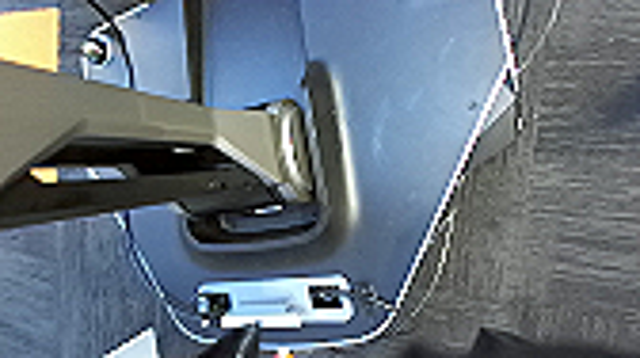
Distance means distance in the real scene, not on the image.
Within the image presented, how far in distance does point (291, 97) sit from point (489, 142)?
262 millimetres

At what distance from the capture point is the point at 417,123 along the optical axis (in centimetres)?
38.4

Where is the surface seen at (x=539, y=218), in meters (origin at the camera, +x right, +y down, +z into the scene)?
(0.403, 0.065, 0.585)

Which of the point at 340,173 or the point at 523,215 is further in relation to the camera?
the point at 523,215

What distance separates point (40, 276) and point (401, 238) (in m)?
1.208

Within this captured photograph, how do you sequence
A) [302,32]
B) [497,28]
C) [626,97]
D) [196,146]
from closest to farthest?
[196,146]
[497,28]
[302,32]
[626,97]

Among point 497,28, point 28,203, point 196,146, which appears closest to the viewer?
point 28,203

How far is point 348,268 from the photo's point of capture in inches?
15.87

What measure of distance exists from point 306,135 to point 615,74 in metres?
0.537

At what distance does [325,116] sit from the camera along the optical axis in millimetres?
412

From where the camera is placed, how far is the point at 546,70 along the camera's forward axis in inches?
22.48

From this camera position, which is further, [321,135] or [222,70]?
[222,70]

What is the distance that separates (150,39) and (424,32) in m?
0.427

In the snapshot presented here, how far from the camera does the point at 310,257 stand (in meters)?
0.415

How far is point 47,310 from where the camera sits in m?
1.062

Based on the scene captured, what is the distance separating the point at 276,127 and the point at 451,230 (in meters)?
0.444

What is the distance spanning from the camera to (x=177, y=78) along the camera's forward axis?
1.689ft

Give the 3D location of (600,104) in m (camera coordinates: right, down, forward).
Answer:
(0.480, -0.129, 0.548)

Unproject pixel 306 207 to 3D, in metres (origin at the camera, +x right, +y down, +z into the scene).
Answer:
(-0.006, 0.034, 0.450)

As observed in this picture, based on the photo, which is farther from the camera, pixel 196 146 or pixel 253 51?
pixel 253 51

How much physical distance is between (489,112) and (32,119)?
0.388 metres

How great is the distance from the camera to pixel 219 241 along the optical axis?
1.488 ft

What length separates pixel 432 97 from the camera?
380 mm
